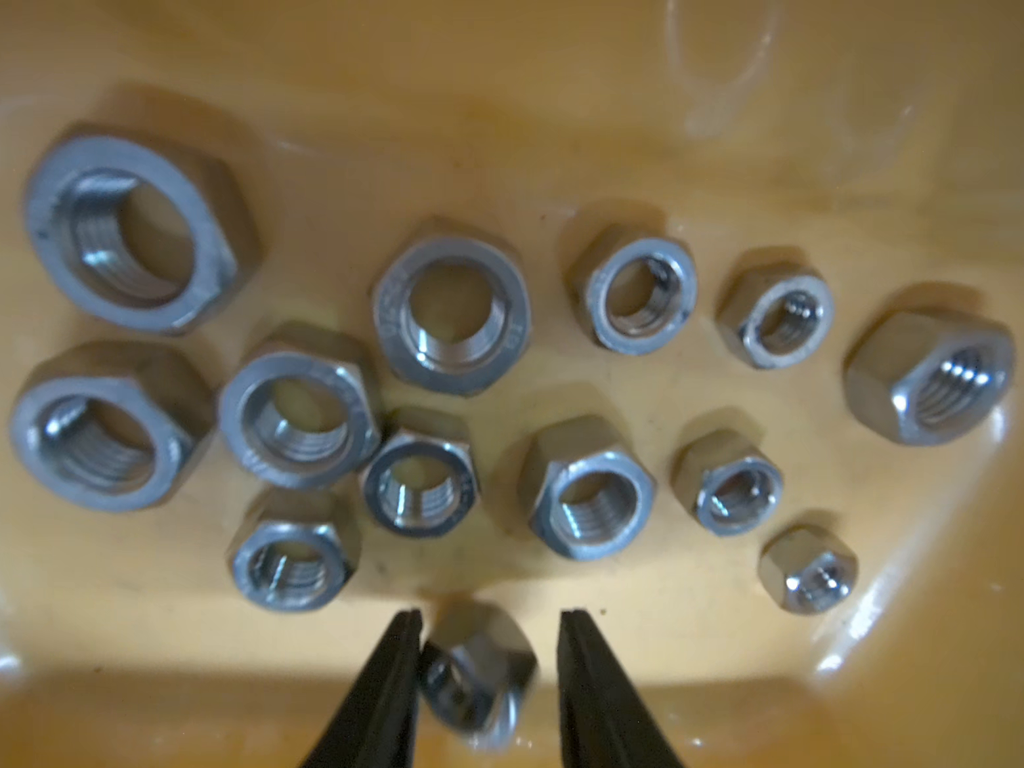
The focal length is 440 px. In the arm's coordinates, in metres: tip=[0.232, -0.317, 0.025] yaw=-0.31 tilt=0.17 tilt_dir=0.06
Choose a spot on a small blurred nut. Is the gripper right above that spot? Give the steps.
Small blurred nut: pixel (474, 672)
Spot straight below the gripper: (496, 623)
Offset right in the picture ≈ -0.006 m
Offset up in the picture ≈ -0.005 m
Picture right, in the arm's axes = (cos(yaw), sin(yaw)) = (cos(-0.31), sin(-0.31)) = (0.952, -0.305)
Picture up, in the arm's axes = (-sin(yaw), cos(yaw)) = (0.305, 0.952)
Move = offset right × picture right + offset up × picture up = -0.006 × (0.952, -0.305) + (-0.005) × (0.305, 0.952) = (-0.007, -0.003) m
Goal = tip + move = (0.232, -0.317) + (-0.007, -0.003) = (0.225, -0.320) m
Length of the move = √((-0.007)² + (-0.003)²) = 0.008 m
Lined up (within 0.02 m)? 0.008 < 0.02, so yes
